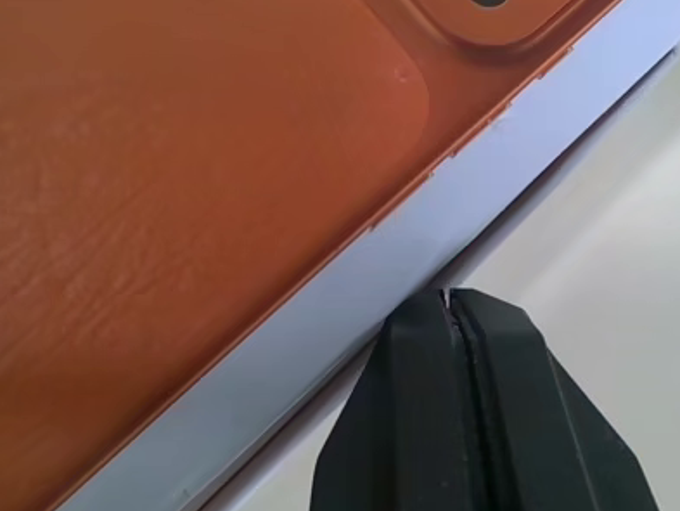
depth of the spot at (101, 111)
(Unit: inches)
3.4 inches
Checking: how far is the point at (398, 314) from my camera right now, in inches?
3.4 inches
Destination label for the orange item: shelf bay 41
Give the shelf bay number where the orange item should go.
Bay 41
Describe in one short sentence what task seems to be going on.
The gripper seems to be approaching or touching the pale edge of an orange object.
Distance between the spot at (101, 111) and the spot at (274, 371) please
(Unit: inches)
1.5 inches
So how far is the point at (343, 473) from the point at (398, 314), in inches?
1.0 inches
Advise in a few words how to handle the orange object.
Move slowly and avoid scratching it.
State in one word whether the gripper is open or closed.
Closed
